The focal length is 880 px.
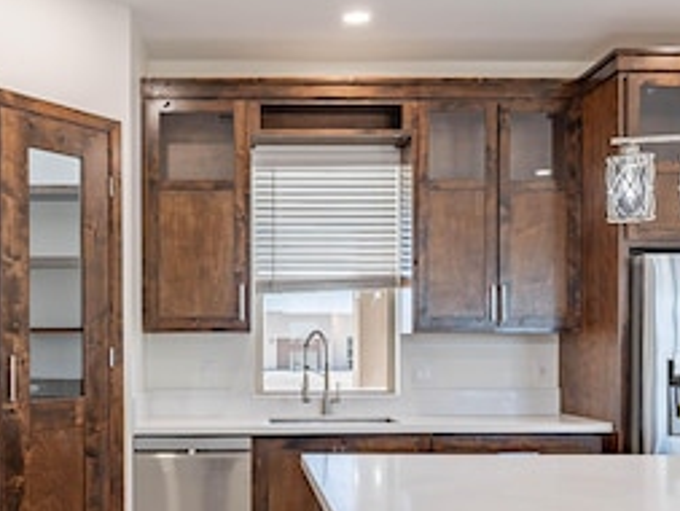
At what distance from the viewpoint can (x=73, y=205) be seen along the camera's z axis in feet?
12.6

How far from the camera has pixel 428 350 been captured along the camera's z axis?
5110mm

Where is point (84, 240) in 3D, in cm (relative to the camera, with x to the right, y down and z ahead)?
(-115, -6, 387)

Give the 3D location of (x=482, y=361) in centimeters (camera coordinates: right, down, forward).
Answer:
(80, 62, 515)

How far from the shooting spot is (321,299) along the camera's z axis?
504cm

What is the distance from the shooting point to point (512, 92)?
494 cm

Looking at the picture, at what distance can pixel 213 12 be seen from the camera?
4380 millimetres

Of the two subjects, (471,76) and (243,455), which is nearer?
(243,455)

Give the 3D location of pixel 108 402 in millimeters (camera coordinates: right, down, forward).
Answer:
(-1067, 674, 3903)

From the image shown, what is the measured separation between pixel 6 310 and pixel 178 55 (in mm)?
2048

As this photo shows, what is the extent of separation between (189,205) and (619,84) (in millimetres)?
2206

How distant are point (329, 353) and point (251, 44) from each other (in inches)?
69.3

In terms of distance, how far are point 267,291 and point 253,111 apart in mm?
995

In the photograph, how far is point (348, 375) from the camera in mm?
5035

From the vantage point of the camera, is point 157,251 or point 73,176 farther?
point 157,251

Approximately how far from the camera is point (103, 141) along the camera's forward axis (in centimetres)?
401

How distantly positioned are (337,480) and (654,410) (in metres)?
2.37

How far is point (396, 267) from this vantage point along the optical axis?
4.96m

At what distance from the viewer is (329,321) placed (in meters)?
5.04

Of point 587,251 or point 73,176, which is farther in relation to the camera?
point 587,251

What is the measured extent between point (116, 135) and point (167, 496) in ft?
5.74
